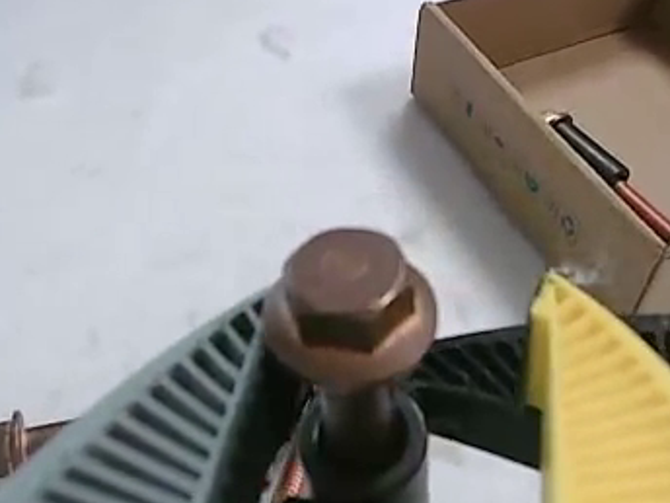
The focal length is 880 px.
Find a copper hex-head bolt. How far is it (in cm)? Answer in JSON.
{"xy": [351, 309], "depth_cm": 10.8}
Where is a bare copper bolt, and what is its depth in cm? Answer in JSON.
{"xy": [14, 441], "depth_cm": 31.5}
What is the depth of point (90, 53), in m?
0.514
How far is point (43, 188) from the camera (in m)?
0.431
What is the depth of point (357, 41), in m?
0.530
